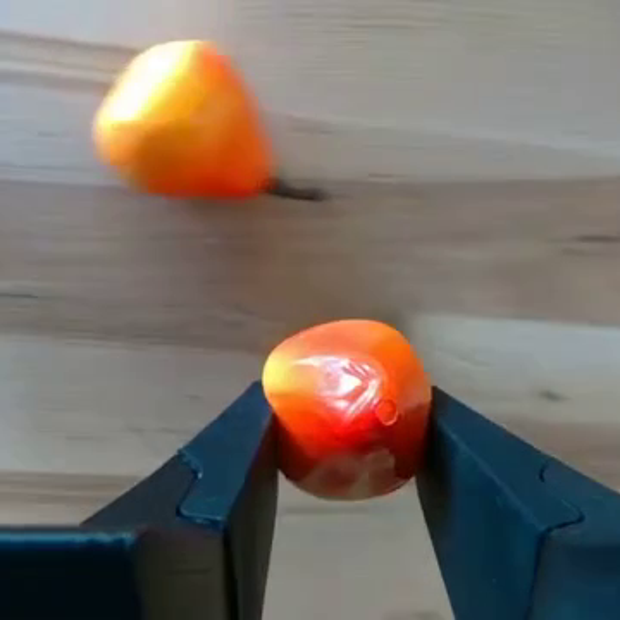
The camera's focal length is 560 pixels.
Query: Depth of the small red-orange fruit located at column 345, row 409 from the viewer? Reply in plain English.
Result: I'd estimate 7.8 centimeters.
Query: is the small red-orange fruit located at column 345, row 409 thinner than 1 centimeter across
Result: no
